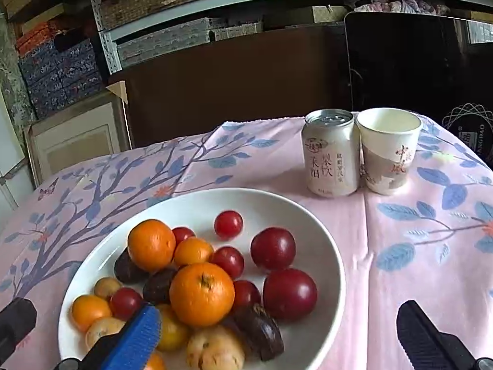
If this shot were displayed unmirrored, unlike a selfie preview, is the dark red tomato at pixel <225, 257> on the right or left of the white cup? -> left
With y measured upward from the image's bottom edge, which of the white cup or the dark red tomato at pixel <225, 257> comes first when sorting by y descending? -> the white cup
If motion from the dark red tomato at pixel <225, 257>'s position to the white cup's position continued one more equal step, would it end up to the right or left of the white cup? -> right
If a horizontal line swept down the image from its top edge, which would it touch first, the white cup or the dark red tomato at pixel <225, 257>? -> the white cup
